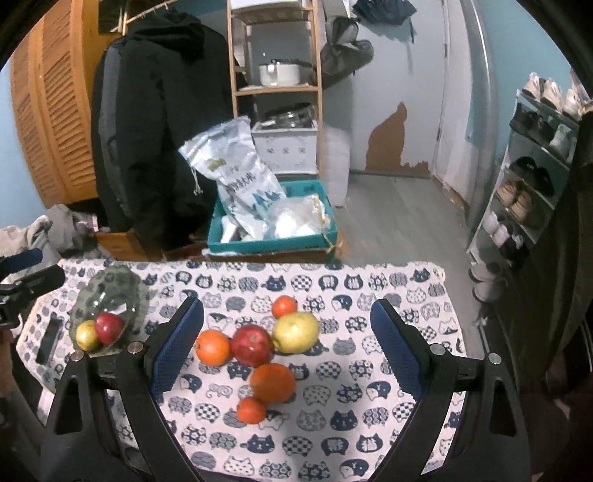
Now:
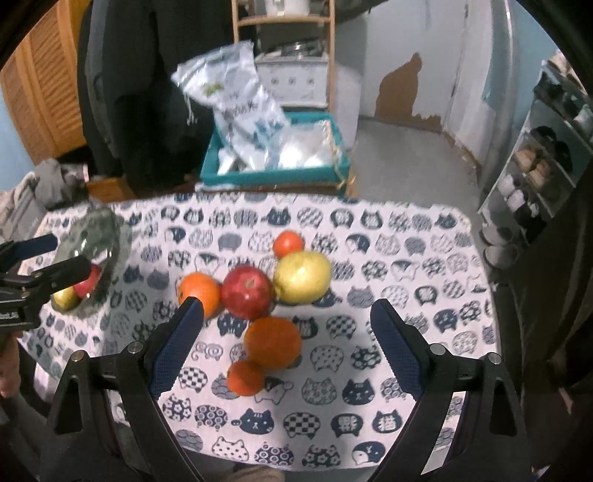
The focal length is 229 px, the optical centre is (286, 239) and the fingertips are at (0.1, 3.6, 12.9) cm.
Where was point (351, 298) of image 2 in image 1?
[336, 347]
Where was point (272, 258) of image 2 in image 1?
[271, 318]
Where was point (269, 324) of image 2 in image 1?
[269, 369]
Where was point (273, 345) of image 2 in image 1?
[273, 384]
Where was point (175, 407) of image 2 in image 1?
[192, 435]
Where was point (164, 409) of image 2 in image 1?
[182, 435]
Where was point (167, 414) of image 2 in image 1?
[185, 440]
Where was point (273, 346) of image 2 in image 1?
[272, 385]
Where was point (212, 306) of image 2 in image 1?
[223, 356]
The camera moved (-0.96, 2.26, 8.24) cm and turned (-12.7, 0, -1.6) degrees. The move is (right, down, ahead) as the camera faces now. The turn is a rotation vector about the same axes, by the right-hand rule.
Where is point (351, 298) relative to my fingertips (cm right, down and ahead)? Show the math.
In image 1: (336, 347)
Lens distortion: too large to triangulate
Estimated depth ≈ 30.8 cm
Right of the camera ≈ 9.2 cm
Down from the camera ≈ 8.3 cm
Offset = (right, down, depth) - fingertips = (9.2, 8.3, 30.8) - (0.1, 3.6, 12.9) = (9.1, 4.7, 17.9) cm
Between the fingers? no
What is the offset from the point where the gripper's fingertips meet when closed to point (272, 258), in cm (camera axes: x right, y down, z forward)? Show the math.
In image 1: (271, 318)
Lens distortion: small
With the camera's turn undone = (271, 318) rotated by (12.7, 0, 1.6) degrees = (270, 264)
Disparity in y = 264 - 258 = 6 px, too small to triangulate
Estimated depth ≈ 34.9 cm
Right of the camera = (x - centre x) * depth / focal length = (272 - 286) * 34.9 / 229 = -2.1 cm
Down from the camera = (y - centre y) * depth / focal length = (258 - 239) * 34.9 / 229 = 2.9 cm
Offset = (right, down, depth) - fingertips = (-2.1, 2.9, 34.9) - (0.1, 3.6, 12.9) = (-2.2, -0.7, 22.0) cm
Between the fingers? no
